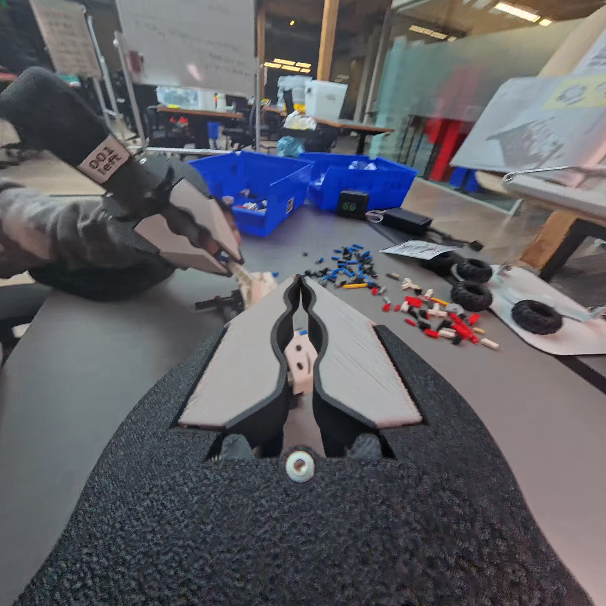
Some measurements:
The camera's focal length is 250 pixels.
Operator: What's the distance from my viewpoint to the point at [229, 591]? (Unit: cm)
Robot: 3.8 centimetres.
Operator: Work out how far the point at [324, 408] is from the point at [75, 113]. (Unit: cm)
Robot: 26.6 centimetres.
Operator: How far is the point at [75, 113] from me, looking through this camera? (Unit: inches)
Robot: 7.3 inches.
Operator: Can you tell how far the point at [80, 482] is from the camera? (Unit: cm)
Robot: 17.6 centimetres.
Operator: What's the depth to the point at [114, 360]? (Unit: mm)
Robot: 256 millimetres.
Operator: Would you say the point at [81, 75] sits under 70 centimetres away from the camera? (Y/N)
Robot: N.
